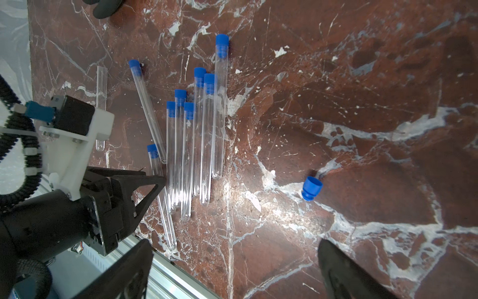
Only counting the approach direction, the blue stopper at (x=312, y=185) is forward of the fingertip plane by 6.8 cm.
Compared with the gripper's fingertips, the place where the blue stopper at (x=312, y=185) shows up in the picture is higher.
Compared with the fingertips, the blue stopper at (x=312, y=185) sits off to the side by 7.5 cm to the right.
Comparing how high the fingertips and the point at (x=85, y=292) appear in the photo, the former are higher.
